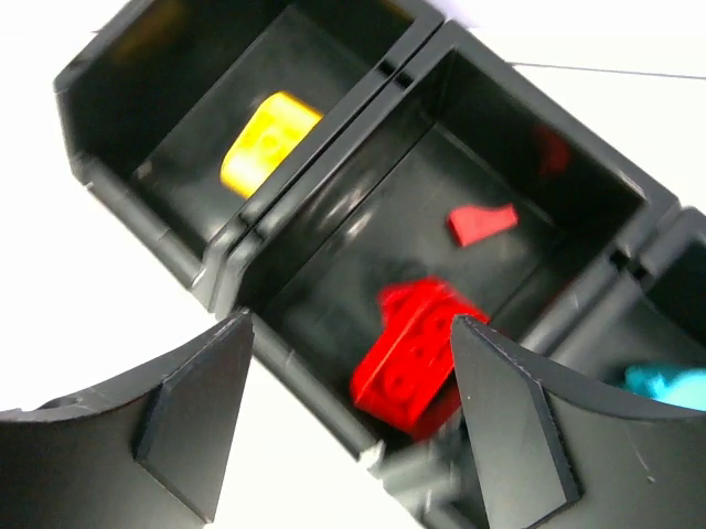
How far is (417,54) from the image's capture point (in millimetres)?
182

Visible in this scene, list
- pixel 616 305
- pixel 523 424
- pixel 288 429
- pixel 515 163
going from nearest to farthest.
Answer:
pixel 523 424
pixel 616 305
pixel 515 163
pixel 288 429

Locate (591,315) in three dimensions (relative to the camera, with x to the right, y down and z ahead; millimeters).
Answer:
(92, 20, 164)

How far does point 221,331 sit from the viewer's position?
0.12 meters

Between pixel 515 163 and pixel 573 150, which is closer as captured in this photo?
pixel 573 150

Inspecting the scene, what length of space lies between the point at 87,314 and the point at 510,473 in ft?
0.87

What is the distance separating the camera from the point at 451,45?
18.1 cm

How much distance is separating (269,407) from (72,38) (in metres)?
0.28

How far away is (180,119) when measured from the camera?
27.3 centimetres

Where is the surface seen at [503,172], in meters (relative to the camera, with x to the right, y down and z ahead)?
(0.085, -0.050, 0.239)

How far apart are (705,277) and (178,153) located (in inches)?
11.11

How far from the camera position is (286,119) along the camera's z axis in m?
0.24

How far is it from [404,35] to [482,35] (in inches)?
4.70

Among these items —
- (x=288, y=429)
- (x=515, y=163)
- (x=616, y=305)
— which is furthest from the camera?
(x=288, y=429)

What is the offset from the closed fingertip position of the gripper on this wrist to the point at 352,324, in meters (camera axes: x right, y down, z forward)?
(0.002, 0.014, 0.099)

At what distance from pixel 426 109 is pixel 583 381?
169 mm

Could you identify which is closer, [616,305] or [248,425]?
[616,305]

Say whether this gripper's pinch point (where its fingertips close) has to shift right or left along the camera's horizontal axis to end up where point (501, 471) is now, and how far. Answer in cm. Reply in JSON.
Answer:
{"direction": "right", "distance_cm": 3.4}

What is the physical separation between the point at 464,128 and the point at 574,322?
0.12 m

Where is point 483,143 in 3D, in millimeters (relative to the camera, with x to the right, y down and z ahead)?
(72, -64, 232)

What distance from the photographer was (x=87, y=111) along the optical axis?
21.9cm

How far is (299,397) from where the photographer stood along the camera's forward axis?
21.0 centimetres

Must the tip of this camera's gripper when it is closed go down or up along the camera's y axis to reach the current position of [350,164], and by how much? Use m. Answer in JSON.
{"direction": "up", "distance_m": 0.064}

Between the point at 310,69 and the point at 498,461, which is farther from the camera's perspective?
the point at 310,69

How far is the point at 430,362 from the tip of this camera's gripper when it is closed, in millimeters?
69

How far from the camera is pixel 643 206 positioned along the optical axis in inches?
6.61

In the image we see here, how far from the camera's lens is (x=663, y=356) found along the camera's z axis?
9.10 inches
